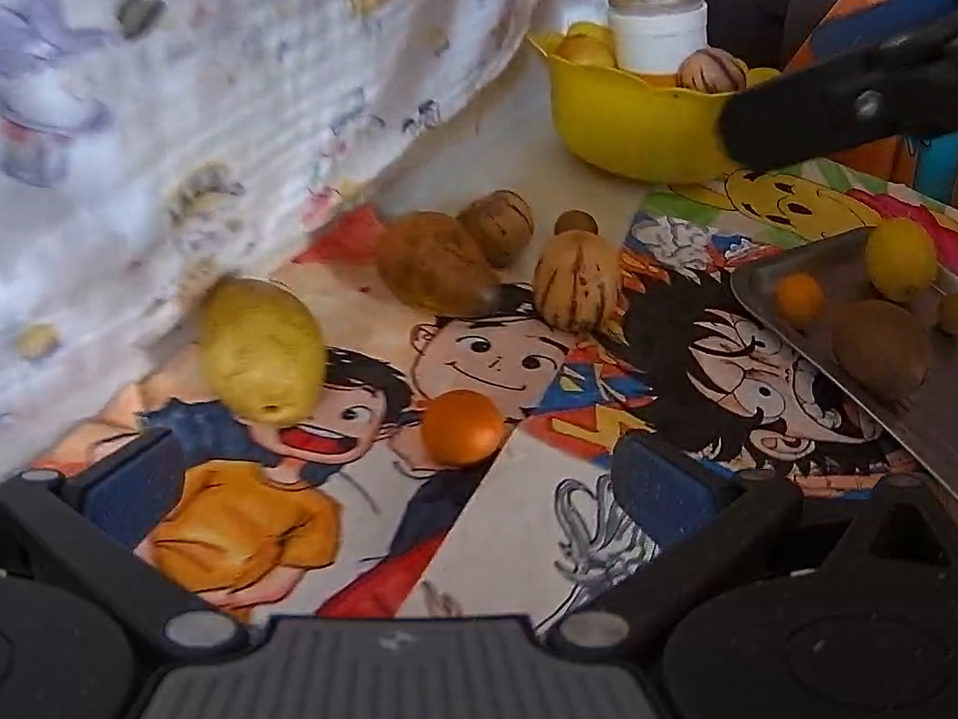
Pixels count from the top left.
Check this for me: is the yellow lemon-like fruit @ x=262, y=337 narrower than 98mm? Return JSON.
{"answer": true}
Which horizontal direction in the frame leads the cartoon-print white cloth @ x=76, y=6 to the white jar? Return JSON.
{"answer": "right"}
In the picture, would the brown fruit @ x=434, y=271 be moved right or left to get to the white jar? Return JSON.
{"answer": "right"}
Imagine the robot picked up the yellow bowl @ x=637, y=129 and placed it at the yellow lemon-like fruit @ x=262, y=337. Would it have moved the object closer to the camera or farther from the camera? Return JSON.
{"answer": "closer"}
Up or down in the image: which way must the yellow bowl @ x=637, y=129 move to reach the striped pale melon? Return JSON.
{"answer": "down"}
